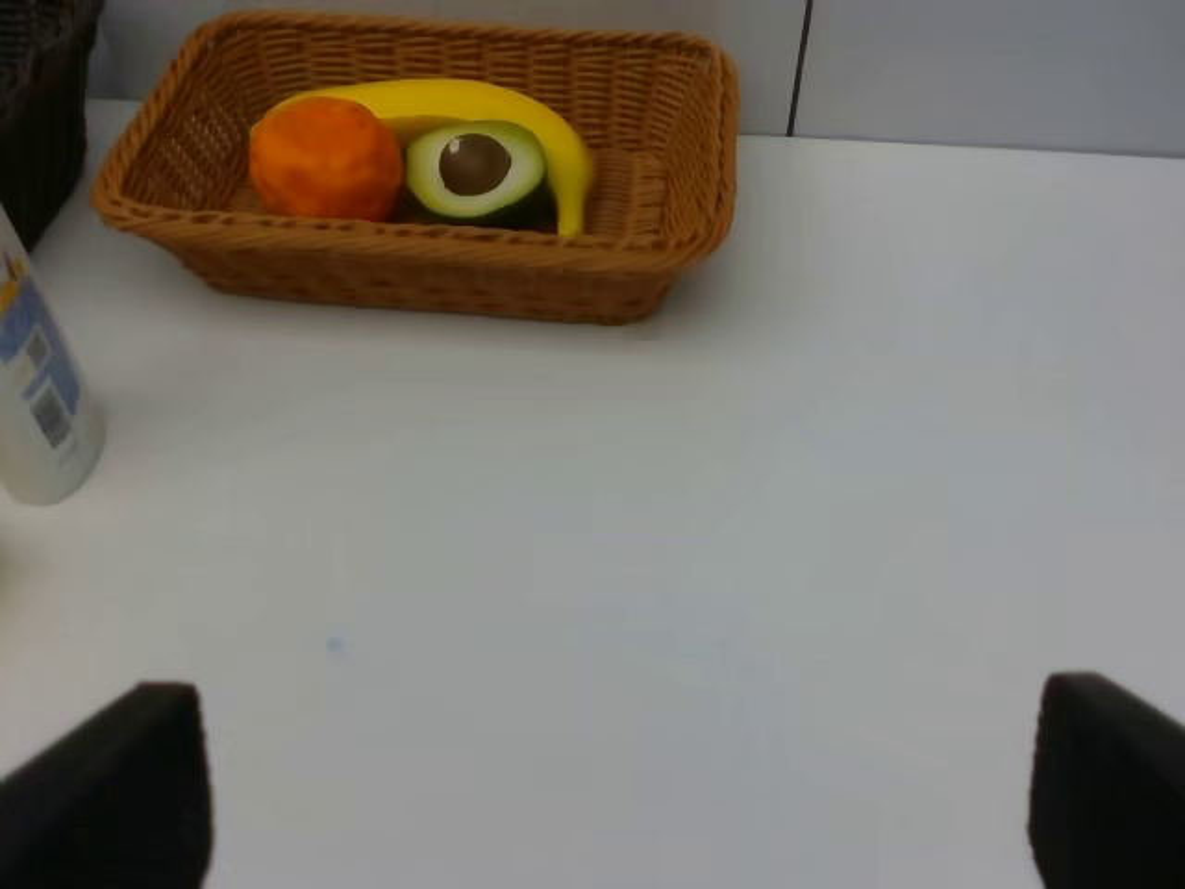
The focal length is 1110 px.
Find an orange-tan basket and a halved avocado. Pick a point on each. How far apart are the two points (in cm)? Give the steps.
Orange-tan basket: at (417, 286), depth ≈ 53.8 cm
Halved avocado: at (476, 167), depth ≈ 55.7 cm
Difference across the image ≈ 6.7 cm
Depth difference = 55.7 - 53.8 = 1.9 cm
Distance = sqrt(difference across the image^2 + depth difference^2) = sqrt(6.7^2 + 1.9^2) = 7.0 cm
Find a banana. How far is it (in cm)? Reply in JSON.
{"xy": [484, 102], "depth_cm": 60.4}
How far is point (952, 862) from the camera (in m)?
0.378
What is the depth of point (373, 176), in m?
0.555
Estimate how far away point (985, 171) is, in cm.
65.8
